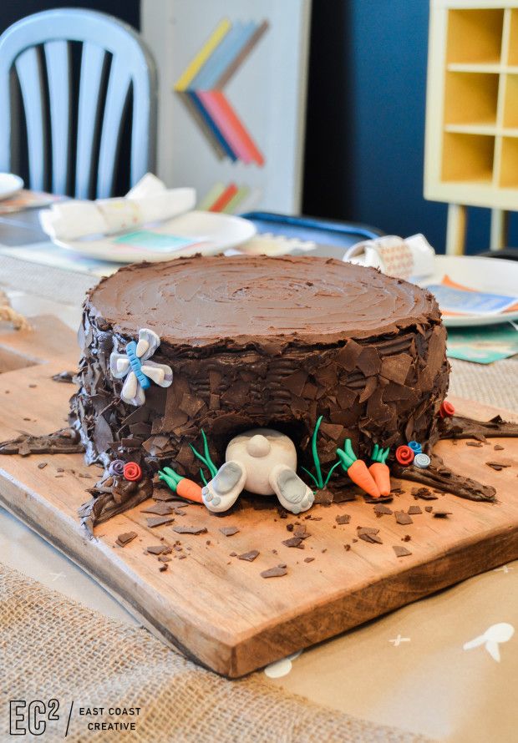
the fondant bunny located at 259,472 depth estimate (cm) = 91.6
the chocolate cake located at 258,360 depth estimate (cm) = 91.3
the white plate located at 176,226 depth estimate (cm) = 165.6
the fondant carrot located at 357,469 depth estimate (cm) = 94.6
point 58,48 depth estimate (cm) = 209.1
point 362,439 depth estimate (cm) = 96.4
